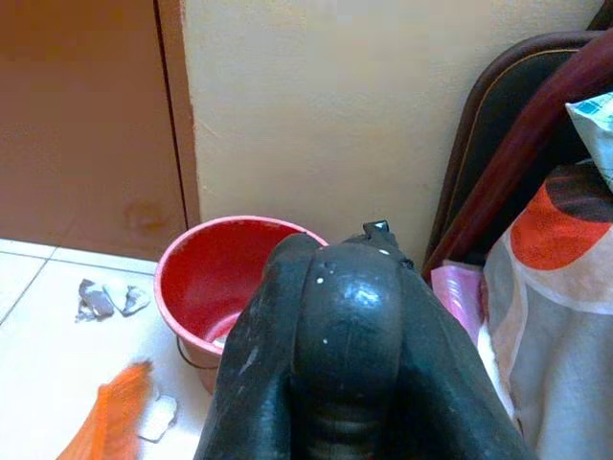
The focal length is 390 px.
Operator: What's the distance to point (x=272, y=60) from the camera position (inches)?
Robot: Around 21.9 inches.
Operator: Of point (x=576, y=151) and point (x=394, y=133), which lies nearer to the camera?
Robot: Point (x=576, y=151), I think.
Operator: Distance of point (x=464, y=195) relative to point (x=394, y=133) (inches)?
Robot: Straight line: 5.8 inches.
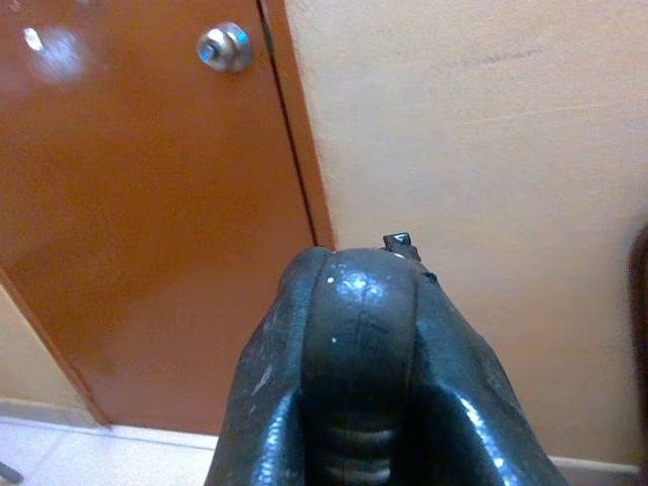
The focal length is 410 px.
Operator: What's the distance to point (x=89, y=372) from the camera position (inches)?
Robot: Around 39.7 inches.
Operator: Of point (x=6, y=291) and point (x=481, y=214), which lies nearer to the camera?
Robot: Point (x=481, y=214), I think.
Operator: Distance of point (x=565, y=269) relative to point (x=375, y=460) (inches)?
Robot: Straight line: 24.2 inches.
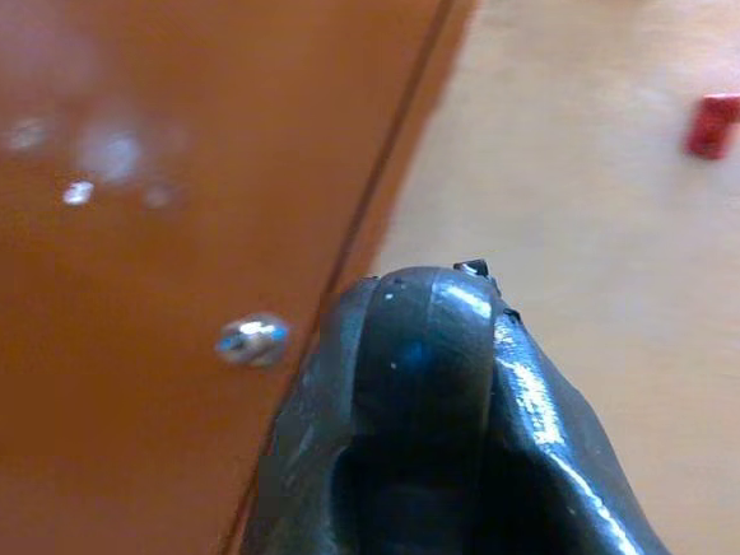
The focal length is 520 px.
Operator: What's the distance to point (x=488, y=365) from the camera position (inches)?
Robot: Around 2.4 inches.
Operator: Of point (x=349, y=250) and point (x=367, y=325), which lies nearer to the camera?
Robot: Point (x=367, y=325), I think.
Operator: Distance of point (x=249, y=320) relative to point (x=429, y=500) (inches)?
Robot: Straight line: 22.6 inches.
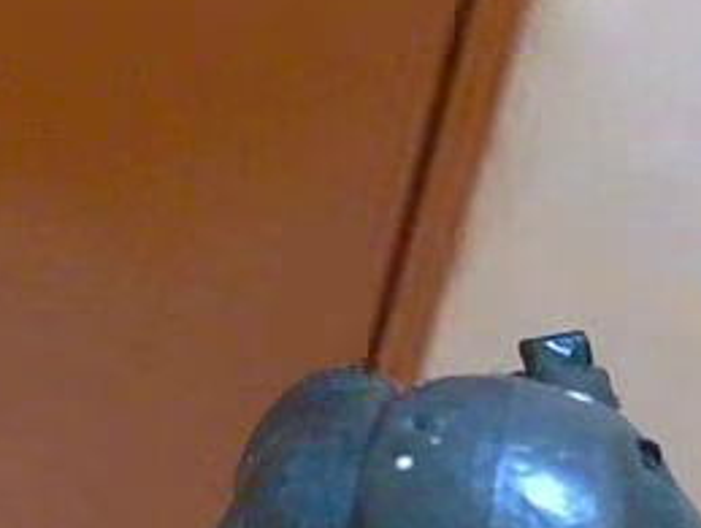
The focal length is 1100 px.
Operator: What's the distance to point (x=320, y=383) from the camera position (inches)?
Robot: Around 3.2 inches.
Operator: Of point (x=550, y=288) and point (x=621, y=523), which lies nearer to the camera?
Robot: Point (x=621, y=523), I think.
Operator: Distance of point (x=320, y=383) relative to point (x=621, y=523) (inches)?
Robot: Straight line: 1.1 inches.
